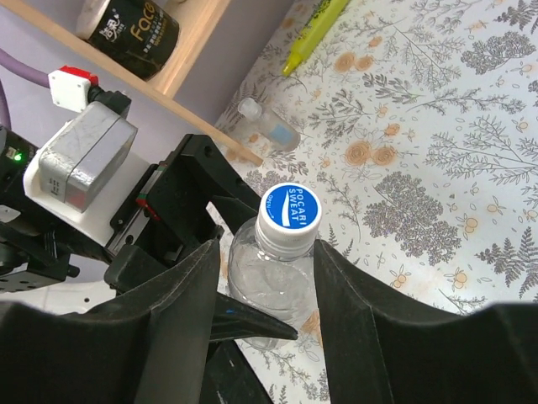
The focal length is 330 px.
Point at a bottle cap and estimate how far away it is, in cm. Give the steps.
Location: (288, 219)
Edges: (280, 256), (297, 184)
Size in pixels = √((297 − 280)² + (256 − 184)²) = 74 px
Real size ≈ 3.6 cm
Distance from the camera = focal length × real size ÷ size in pixels = 330 × 3.6 ÷ 74 = 16.1 cm
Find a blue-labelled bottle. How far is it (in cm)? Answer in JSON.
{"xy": [271, 254], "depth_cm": 17.1}
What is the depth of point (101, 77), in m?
0.608
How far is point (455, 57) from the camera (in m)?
0.425
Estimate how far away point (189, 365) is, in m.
0.093
